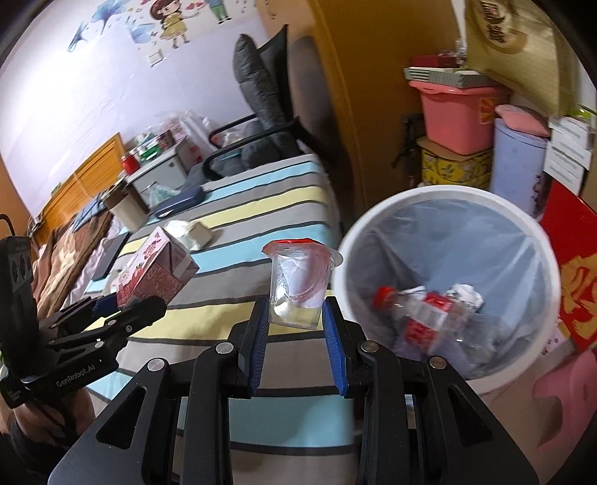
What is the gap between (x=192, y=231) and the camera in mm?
327

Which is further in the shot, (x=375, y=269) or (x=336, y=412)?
(x=375, y=269)

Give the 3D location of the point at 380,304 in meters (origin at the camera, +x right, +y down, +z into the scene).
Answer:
(0.100, 0.066, 0.243)

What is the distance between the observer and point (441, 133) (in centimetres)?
51.6

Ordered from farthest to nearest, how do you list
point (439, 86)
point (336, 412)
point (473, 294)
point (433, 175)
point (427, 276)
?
point (433, 175), point (439, 86), point (427, 276), point (473, 294), point (336, 412)

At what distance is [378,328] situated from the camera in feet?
0.781

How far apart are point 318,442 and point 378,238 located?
9.06 inches

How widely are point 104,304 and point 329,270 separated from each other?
0.667ft

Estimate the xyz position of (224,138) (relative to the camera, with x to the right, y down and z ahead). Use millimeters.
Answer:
(-375, -597, 1125)

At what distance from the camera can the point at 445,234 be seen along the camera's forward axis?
0.265 meters

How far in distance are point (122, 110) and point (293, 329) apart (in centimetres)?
160.1

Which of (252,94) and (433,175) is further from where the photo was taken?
(433,175)

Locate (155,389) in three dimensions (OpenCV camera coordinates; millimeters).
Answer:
(-42, 43, 50)

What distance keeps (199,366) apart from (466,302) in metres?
0.289

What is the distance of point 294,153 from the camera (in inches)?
24.90

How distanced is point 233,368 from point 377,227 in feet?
0.781

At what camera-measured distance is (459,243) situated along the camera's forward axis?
0.829ft

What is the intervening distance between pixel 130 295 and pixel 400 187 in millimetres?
847

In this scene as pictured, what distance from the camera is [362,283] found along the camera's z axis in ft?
0.845

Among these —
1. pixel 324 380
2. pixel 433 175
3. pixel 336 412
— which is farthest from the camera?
pixel 433 175

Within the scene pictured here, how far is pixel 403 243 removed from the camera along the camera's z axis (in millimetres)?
285

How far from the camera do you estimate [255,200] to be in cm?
40.3

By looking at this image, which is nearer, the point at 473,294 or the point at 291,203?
the point at 473,294
